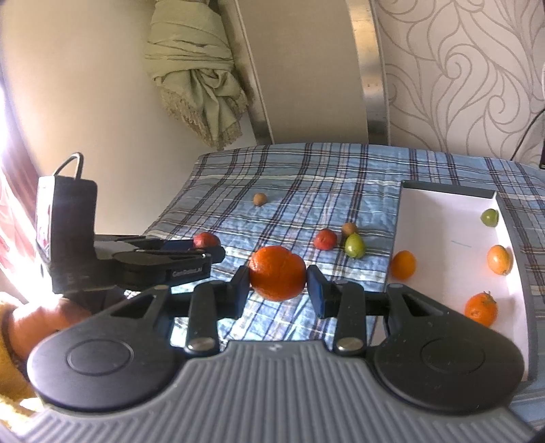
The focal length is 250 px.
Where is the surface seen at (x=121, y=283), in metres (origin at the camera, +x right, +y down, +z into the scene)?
(-0.105, 0.050, 0.143)

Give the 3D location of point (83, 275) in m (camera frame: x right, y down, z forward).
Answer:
(-0.122, 0.042, 0.121)

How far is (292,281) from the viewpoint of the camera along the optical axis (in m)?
0.121

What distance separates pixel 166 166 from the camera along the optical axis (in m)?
0.645

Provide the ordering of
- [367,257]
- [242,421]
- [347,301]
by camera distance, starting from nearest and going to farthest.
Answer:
1. [242,421]
2. [347,301]
3. [367,257]

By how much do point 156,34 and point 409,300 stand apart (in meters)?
0.716

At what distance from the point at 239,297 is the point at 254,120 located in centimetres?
68.7

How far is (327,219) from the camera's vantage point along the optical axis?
15.37 inches

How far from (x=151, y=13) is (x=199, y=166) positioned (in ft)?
1.610

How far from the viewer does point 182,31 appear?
18.84 inches

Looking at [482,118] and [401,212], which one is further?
[482,118]

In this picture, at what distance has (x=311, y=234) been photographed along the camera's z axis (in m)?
0.373

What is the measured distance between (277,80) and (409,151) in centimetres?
38.3

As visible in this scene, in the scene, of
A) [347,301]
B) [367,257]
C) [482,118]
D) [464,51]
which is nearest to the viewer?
[347,301]

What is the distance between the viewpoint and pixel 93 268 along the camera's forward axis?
0.128 metres

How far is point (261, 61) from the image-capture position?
1.962ft

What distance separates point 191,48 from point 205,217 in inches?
16.32

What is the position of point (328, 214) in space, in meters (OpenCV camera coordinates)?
(0.083, 0.009, 0.401)

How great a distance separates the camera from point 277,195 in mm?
484

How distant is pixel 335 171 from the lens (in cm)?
50.8

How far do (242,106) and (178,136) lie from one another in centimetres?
19.8

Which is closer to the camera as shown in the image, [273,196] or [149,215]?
[273,196]

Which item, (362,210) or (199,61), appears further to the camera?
(199,61)
